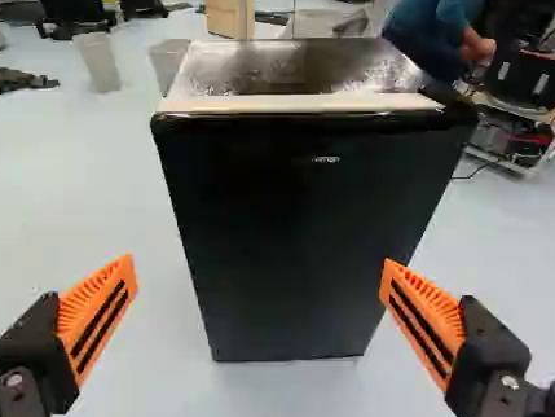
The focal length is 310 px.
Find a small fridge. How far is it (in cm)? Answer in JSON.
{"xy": [311, 152], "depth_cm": 44.8}
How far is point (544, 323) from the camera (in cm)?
100.5
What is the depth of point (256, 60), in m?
0.619
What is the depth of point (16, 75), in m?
2.538
